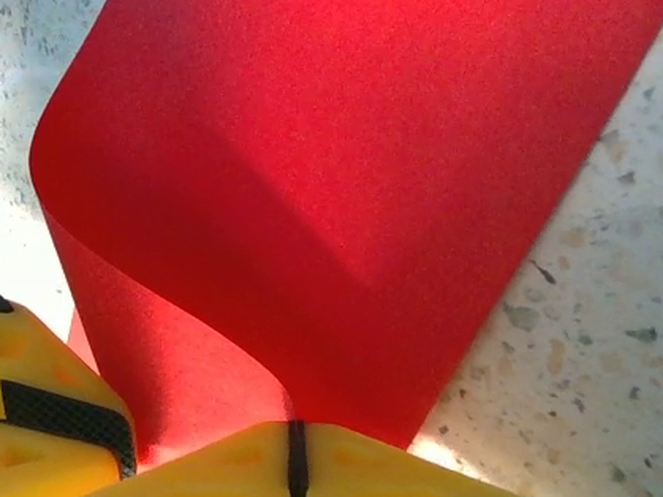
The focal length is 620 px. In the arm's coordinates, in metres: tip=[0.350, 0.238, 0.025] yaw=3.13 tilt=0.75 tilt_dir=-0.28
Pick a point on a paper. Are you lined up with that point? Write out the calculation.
Paper: at (413, 73)
Going straight down, the gripper lands at: (351, 415)
Error right in the image ≈ 0.008 m
Error up in the image ≈ 0.055 m
Image right, in the arm's axes = (cos(yaw), sin(yaw)) = (cos(3.13), sin(3.13)) = (-1.000, 0.012)
Image up, in the arm's axes = (-sin(yaw), cos(yaw)) = (-0.012, -1.000)
Move = error right × image right + error up × image up = 0.008 × (-1.000, 0.012) + 0.055 × (-0.012, -1.000) = (-0.009, -0.055) m
New position = tip + move = (0.350, 0.238) + (-0.009, -0.055) = (0.341, 0.183) m
Distance to move = √((-0.009)² + (-0.055)²) = 0.056 m
Lined up (within 0.02 m)? 0.056 ≥ 0.02, so no
